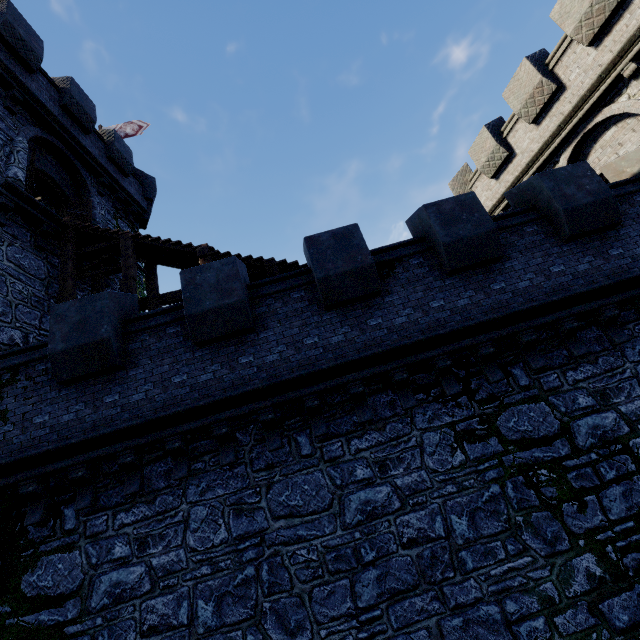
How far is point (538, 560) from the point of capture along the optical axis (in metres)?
5.88

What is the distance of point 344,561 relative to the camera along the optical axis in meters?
6.03

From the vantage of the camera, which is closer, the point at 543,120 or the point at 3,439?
the point at 3,439

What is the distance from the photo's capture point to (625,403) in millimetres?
6789

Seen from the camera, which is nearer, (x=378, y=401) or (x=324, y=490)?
(x=324, y=490)

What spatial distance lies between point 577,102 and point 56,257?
1834 cm

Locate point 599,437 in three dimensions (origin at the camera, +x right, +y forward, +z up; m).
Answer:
(5.74, 6.57, -2.41)

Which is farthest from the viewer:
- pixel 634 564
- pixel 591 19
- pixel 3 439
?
pixel 591 19

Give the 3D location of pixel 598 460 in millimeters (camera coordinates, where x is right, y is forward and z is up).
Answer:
(5589, 6422, -2820)

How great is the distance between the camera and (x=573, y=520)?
19.9 ft

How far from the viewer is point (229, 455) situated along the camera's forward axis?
263 inches

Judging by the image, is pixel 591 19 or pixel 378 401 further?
pixel 591 19

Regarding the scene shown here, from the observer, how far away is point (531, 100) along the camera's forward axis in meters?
11.7

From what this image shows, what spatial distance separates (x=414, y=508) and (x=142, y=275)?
1563 cm

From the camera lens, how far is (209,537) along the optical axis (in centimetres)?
630

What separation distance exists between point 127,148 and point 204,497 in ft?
58.7

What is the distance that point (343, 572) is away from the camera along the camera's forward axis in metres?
5.97

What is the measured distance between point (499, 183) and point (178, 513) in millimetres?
16774

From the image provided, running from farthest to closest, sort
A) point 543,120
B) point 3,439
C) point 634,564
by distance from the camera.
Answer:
point 543,120 → point 3,439 → point 634,564

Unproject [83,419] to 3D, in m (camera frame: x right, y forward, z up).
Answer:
(-5.02, 6.80, -2.11)

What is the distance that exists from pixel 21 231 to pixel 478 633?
1517 cm

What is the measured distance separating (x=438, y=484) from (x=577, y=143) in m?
12.8

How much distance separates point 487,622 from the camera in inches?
220
